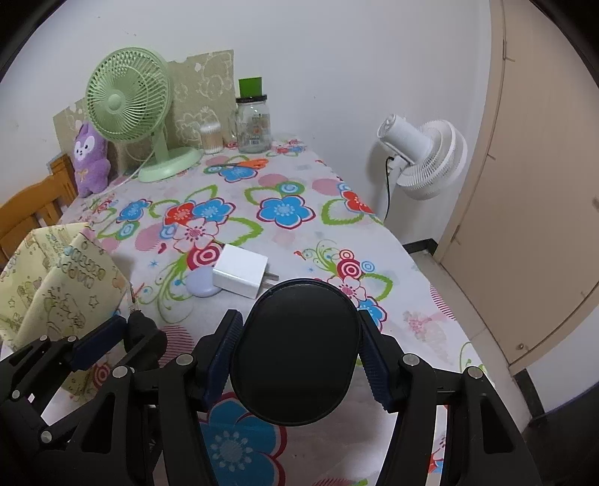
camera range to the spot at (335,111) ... 60.3 centimeters
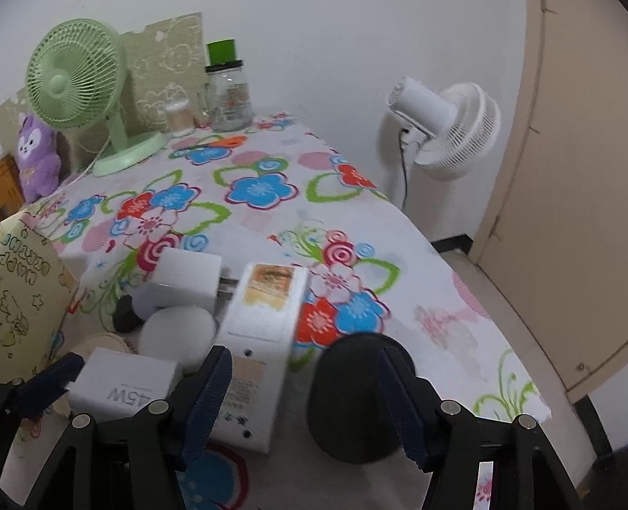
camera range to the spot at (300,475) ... 10.8 centimeters
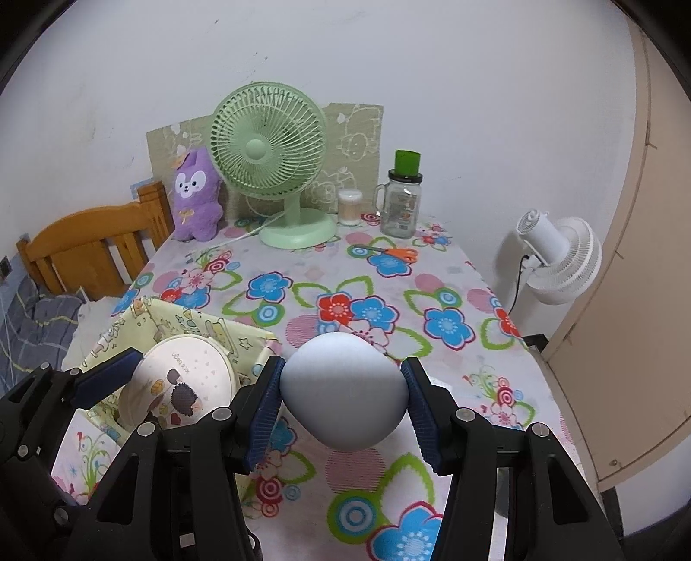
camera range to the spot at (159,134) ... 45.6 centimeters
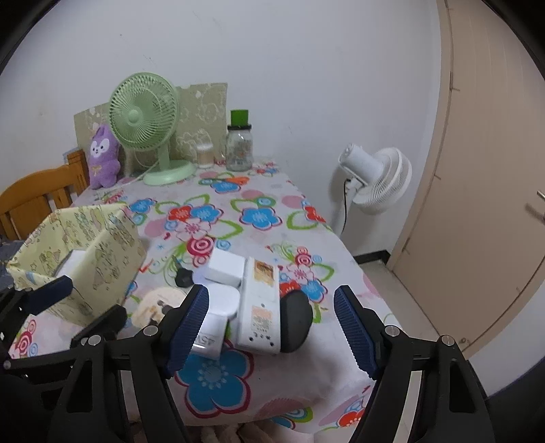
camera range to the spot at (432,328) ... 90.3 centimeters
